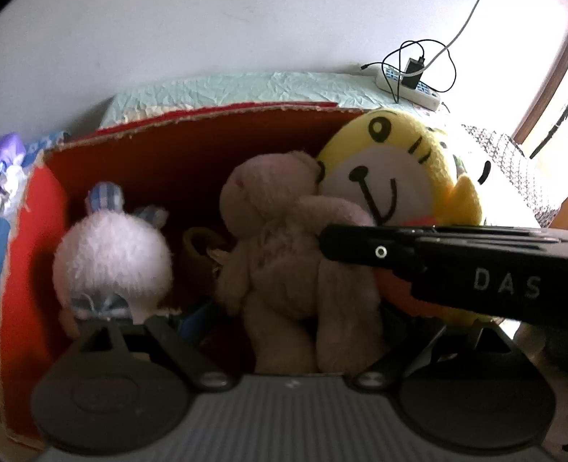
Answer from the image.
> Taking depth into account, what's the distance between the yellow tiger seen at (x=387, y=165) and the white bunny plush seen at (x=113, y=259)? (Unit: cm) Digits only.
15.5
> Taking depth into account, what's the distance between the beige bear seen at (x=279, y=219) and the spot at (x=350, y=37)? (Unit: cm) Digits only.
55.9
> Taking depth into account, what's the distance between the red cardboard box seen at (x=214, y=114) and the spot at (x=102, y=60)? (Unit: cm) Digits only.
41.9
> Taking depth into account, what's the distance between the spot at (x=356, y=9) and the spot at (x=348, y=189)? (Unit: cm) Digits only.
53.4
